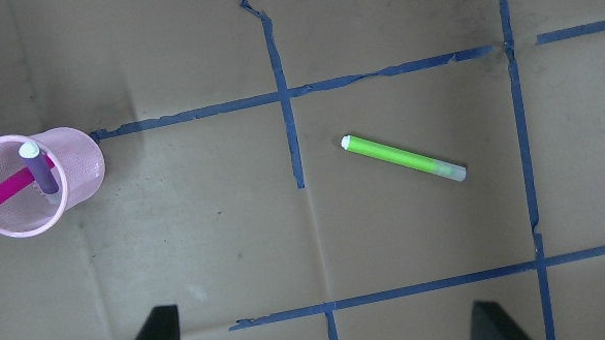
Q1. What's the fingertip-to-target distance if the target is the green pen located at [354, 145]? Use cm.
A1. ~34.4 cm

Q2. How far forward of the tool tip is the pink pen located at [22, 179], along the tool axis? Use cm.
A2. ~27.7 cm

Q3. How much lateral travel brings the tool tip in line with the pink pen located at [22, 179]? Use cm.
A3. Left 25.5 cm

